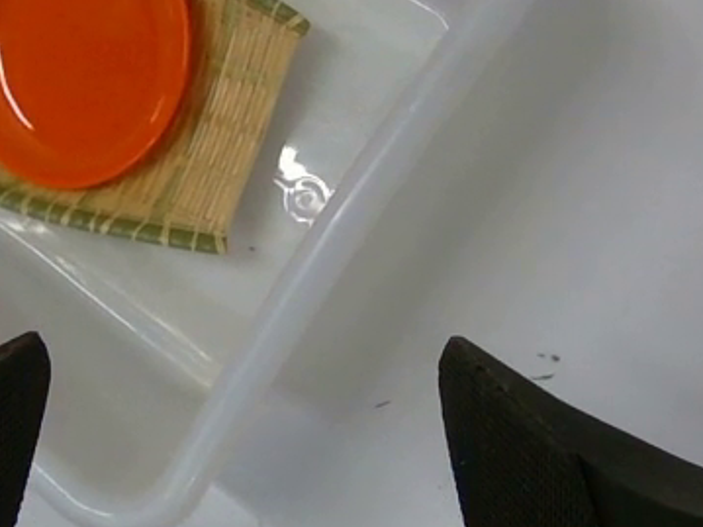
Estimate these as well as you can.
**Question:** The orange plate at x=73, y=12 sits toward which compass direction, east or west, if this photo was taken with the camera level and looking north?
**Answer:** West.

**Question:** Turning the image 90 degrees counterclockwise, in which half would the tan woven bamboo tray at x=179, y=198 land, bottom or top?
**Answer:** Bottom.

